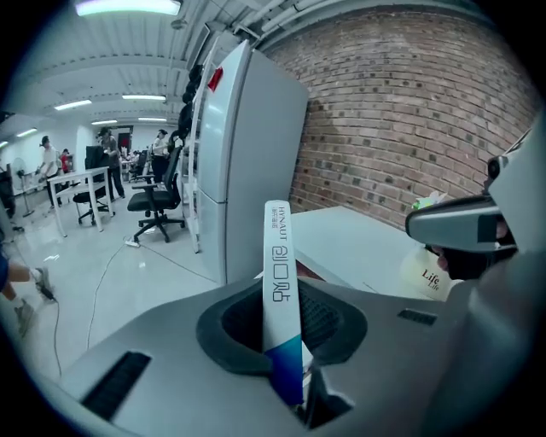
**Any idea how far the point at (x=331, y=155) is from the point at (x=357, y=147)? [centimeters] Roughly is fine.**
They're about 17 centimeters apart.

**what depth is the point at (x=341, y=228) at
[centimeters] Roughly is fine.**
The depth is 39 centimeters.

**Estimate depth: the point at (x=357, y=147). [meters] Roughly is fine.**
Approximately 0.61 meters.

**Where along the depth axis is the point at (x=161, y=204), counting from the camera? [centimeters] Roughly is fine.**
Looks like 108 centimeters.

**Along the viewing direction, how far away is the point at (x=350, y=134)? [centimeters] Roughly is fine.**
Looks like 62 centimeters.

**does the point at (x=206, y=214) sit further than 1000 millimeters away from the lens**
No

